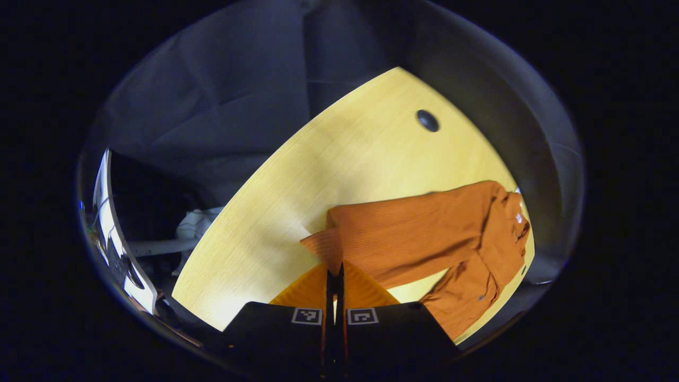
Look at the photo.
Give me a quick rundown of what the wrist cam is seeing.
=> A fisheye view looks down on a pale yellow wooden table with a rust-orange garment laid across it, and the gripper is at the garment's near end. A small dark round object or fitting sits further up the tabletop. Dark grey fabric-like material surrounds the table.
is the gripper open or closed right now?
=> It looks closed, or very nearly so.
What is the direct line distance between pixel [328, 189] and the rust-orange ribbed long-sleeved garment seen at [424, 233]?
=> 5.7 inches.
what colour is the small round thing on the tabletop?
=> It's black or very dark.
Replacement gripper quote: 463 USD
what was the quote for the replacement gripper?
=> 463 USD
